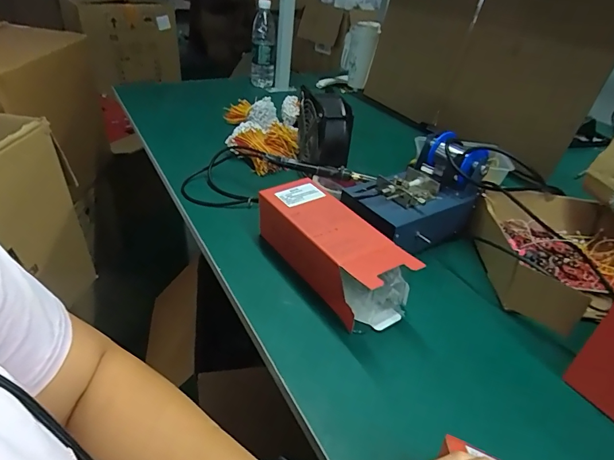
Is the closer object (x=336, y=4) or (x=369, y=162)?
(x=369, y=162)

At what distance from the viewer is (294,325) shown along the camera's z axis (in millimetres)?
462

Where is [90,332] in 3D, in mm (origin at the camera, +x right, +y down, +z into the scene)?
(-180, 86, 337)

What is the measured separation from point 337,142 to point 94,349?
1.612 ft

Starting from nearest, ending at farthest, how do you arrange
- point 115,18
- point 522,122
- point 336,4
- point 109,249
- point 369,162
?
point 369,162 → point 522,122 → point 109,249 → point 115,18 → point 336,4

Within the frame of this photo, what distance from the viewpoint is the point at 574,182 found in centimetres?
86.5

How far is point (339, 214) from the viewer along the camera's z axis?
0.532 m

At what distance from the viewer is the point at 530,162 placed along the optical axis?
4.924 ft

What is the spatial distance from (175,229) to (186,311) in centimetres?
39.0

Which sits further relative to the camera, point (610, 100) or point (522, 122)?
point (522, 122)

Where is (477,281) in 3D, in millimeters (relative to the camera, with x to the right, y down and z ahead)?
(232, 71, 553)

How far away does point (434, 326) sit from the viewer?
481 mm

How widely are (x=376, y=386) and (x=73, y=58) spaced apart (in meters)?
1.302

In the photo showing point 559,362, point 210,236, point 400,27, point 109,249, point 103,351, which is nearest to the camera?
point 103,351

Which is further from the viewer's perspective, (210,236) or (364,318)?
(210,236)

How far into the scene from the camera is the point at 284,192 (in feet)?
1.864

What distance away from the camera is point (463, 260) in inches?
23.22

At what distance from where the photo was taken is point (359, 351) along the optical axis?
1.466 ft

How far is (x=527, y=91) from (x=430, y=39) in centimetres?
32.1

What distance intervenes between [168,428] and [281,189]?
35.2 centimetres

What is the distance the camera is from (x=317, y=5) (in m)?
2.052

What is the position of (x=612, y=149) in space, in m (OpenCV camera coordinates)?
(0.404, -0.106, 0.536)

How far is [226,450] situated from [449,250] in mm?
449
